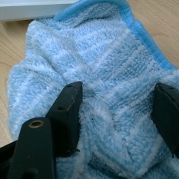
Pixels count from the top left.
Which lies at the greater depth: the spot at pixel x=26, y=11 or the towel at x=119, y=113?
spot at pixel x=26, y=11

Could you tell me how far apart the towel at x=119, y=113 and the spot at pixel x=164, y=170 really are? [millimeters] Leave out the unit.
37

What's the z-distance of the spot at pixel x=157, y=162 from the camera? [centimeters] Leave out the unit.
8.2

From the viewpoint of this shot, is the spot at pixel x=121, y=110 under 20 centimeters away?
yes

